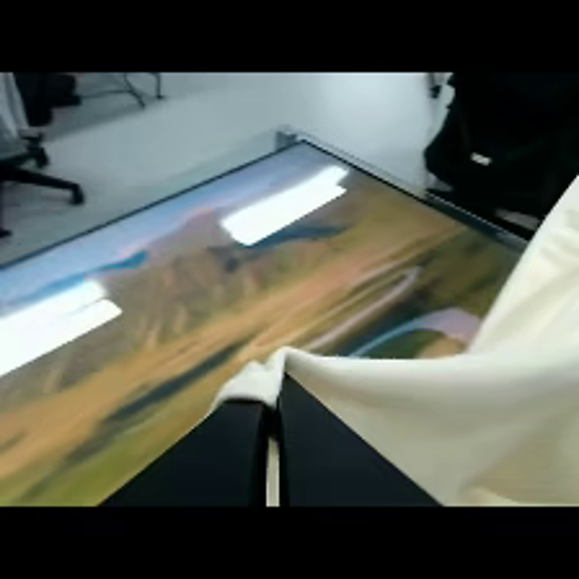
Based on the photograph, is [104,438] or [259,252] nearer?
[104,438]

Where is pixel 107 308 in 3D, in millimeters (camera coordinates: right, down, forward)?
(-263, 16, 1005)

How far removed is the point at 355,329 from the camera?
3.342 ft

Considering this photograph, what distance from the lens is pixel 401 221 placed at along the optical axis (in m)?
1.258

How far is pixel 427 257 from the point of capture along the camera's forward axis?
3.872 ft

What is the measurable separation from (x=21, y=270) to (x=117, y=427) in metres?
0.382

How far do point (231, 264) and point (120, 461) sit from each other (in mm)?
430

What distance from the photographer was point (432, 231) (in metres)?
1.240

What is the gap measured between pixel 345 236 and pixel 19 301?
0.600m

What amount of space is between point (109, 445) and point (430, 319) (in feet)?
1.843

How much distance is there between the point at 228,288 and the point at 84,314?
242 millimetres

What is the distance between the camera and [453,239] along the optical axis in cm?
122.8

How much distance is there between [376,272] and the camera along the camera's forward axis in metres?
1.130

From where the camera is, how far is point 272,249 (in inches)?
45.53

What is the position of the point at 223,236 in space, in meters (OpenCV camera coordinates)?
(-0.088, -0.119, 1.174)

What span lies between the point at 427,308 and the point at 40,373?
638mm

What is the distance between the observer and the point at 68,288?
3.389ft

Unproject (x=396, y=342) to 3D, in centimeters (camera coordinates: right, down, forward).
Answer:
(20.5, 7.0, 100.5)

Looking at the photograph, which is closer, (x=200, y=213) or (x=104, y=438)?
(x=104, y=438)

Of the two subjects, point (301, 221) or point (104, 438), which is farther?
point (301, 221)

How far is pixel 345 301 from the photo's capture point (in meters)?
1.064
